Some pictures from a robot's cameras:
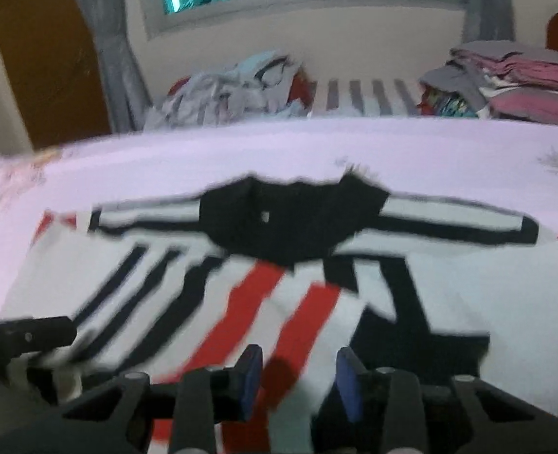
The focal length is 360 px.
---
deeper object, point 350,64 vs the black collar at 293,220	Point 350,64.
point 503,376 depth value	135 millimeters.
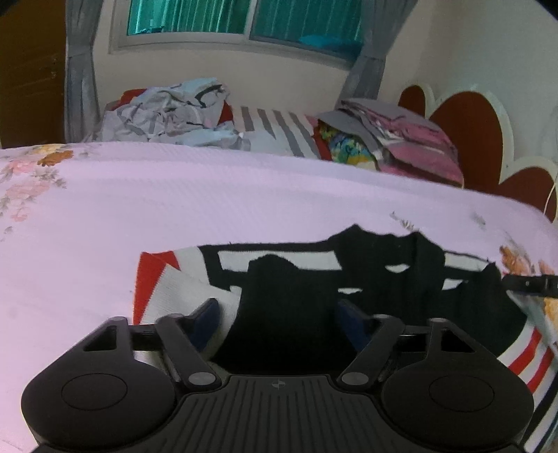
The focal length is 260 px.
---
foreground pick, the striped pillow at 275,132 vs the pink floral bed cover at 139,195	The pink floral bed cover.
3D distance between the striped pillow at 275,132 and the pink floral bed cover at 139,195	1082 millimeters.
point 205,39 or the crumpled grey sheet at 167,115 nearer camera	The crumpled grey sheet at 167,115.
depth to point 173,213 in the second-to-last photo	308 millimeters.
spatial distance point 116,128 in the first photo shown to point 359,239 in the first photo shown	1879 millimeters.
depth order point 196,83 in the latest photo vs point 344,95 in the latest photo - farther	Point 344,95 in the latest photo.
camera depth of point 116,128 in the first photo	1775 millimeters.
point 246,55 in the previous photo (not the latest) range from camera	1628 millimeters.
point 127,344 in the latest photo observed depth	70 millimeters.
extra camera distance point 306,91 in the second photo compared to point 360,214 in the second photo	1169 millimeters.
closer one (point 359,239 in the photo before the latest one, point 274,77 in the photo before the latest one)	Point 359,239 in the photo before the latest one.
